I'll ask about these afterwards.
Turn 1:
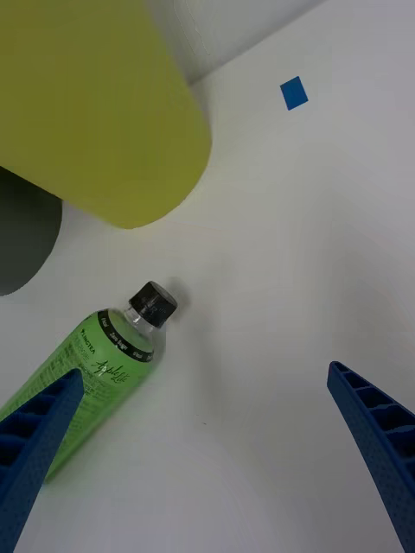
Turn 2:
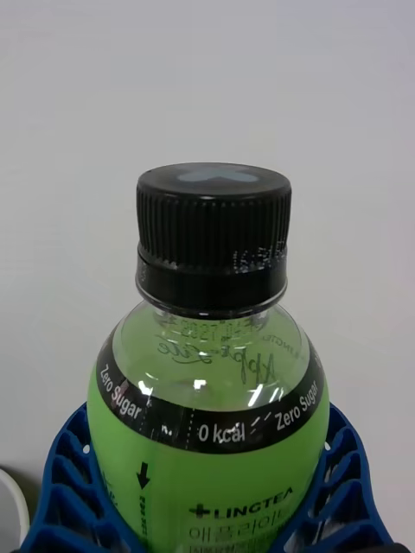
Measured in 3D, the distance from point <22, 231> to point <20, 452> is 19.3 centimeters.
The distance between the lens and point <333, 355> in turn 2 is 24.5 centimeters.
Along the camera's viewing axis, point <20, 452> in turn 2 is 28.9 centimeters out.
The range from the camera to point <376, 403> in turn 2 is 25.1 centimeters.
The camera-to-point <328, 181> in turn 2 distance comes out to 22.7 centimeters.
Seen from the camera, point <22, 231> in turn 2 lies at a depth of 23.9 centimeters.
